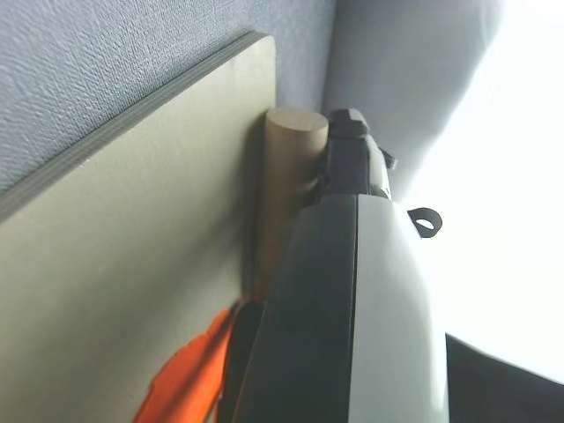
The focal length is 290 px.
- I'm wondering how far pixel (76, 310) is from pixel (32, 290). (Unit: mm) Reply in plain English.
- Roughly 13mm in a straight line.
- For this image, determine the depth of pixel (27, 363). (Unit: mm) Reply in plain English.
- About 56mm.
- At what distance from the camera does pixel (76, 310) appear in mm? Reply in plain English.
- 63mm or so.
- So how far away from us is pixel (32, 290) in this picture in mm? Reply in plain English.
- The depth is 53mm.
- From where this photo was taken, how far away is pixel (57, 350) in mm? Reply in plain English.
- Close to 62mm.
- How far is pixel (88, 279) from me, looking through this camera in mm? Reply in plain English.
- I'd estimate 64mm.
